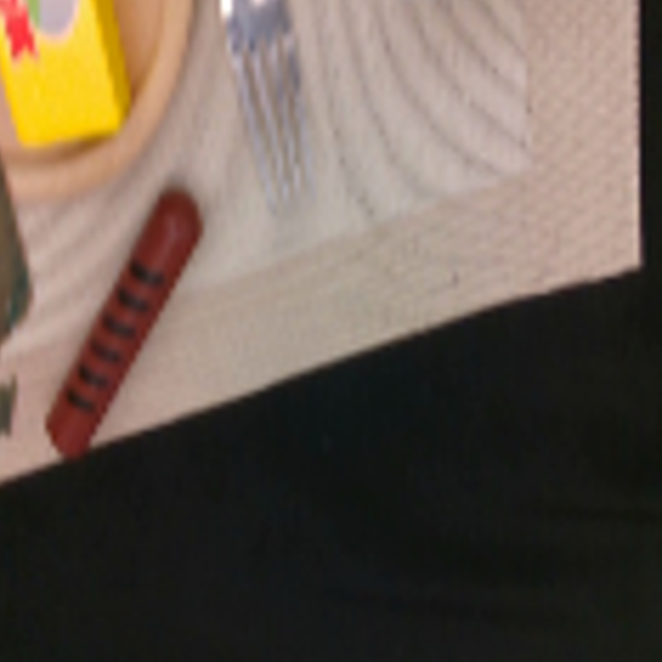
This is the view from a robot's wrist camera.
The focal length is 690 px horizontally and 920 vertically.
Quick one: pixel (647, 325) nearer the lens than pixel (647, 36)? No
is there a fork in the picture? yes, near the top
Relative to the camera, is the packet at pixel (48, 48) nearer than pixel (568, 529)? Yes
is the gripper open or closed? can't tell, the gripper isn't clearly visible
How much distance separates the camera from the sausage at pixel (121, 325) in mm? 266 mm
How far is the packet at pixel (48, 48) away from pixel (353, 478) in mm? 180 mm
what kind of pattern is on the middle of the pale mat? curved wavy lines
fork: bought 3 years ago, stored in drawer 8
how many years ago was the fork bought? 3 years ago
